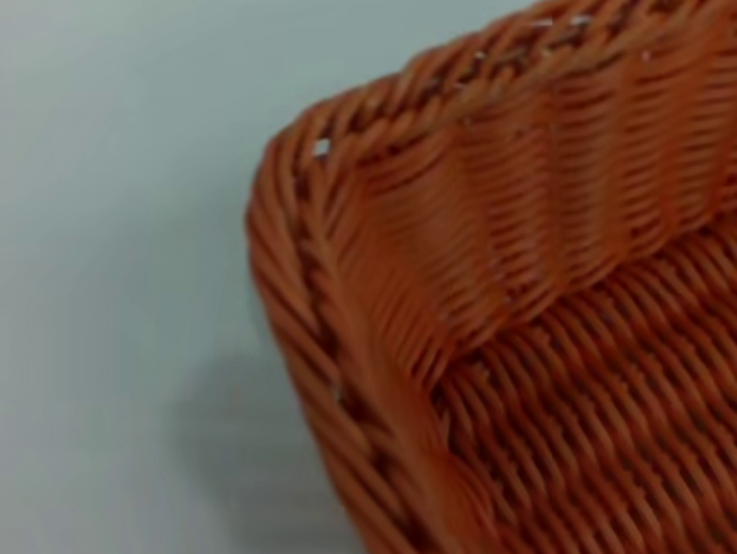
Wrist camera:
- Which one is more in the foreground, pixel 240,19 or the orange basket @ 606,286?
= orange basket @ 606,286
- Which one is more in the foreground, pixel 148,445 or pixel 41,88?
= pixel 148,445
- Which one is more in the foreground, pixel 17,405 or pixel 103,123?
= pixel 17,405
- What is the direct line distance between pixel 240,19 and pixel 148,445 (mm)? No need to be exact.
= 169
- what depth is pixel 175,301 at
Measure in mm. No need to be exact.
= 319
